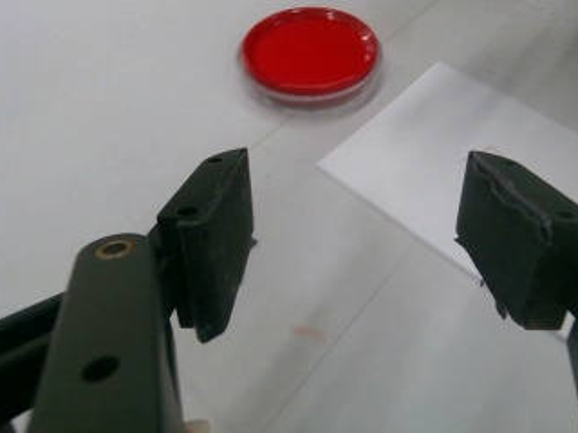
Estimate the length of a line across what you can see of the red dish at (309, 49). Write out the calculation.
True size ~ 7.5 cm
Edges: (241, 56), (380, 56)
Size in pixels = 380 - 241 = 139 px
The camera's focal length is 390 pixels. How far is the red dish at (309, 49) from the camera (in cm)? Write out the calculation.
Distance = focal length * true size / size in pixels = 390 * 7.5 / 139 = 21.0 cm
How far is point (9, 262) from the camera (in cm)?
16.1
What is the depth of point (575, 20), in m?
0.257
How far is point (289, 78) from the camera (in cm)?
20.4
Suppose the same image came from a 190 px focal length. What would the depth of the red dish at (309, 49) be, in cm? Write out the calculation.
Distance = focal length * true size / size in pixels = 190 * 7.5 / 139 = 10.3 cm
